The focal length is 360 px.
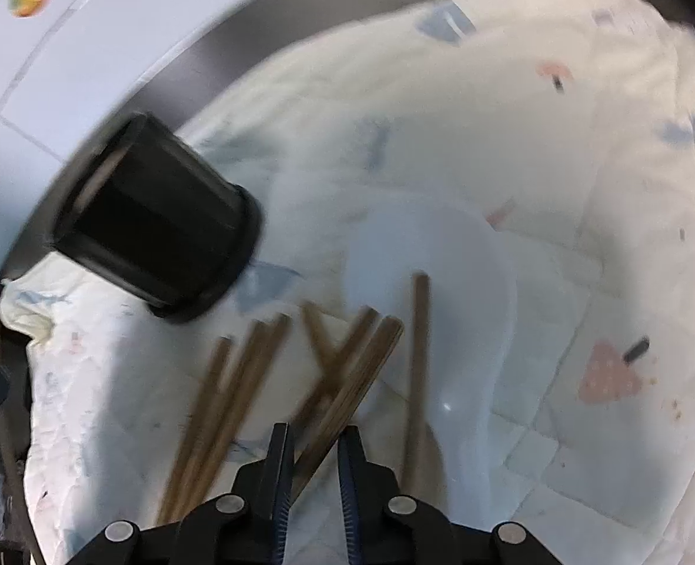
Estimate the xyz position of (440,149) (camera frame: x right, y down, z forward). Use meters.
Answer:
(0.055, -0.079, 0.198)

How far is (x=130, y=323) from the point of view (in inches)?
10.37

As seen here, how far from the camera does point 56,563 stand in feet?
0.581

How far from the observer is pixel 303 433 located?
14.6 centimetres

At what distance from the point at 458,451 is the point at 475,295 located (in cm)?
6.0

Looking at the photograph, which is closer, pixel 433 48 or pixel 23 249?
pixel 433 48

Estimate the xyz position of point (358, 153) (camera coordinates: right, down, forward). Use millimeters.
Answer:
(8, -85, 227)

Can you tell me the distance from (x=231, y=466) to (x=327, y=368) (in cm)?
7.3

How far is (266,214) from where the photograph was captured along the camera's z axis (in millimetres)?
241

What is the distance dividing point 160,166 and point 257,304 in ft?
0.318

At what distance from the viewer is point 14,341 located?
0.342 m

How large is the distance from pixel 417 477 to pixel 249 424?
92mm

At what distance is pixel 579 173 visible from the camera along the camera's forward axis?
152 millimetres

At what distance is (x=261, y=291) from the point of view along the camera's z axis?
0.207 m

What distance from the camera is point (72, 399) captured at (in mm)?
265

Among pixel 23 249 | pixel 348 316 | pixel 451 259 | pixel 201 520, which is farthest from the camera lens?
pixel 23 249

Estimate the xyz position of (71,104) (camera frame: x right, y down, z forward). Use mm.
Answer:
(-253, -187, 241)

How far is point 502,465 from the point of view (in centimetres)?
11.1

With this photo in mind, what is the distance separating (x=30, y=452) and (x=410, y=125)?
1.713 ft

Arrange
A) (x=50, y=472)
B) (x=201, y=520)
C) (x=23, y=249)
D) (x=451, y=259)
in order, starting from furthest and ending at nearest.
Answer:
(x=23, y=249), (x=50, y=472), (x=451, y=259), (x=201, y=520)

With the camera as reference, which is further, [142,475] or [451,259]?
[142,475]

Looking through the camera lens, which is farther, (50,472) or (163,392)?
(50,472)

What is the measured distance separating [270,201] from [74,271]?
0.934ft
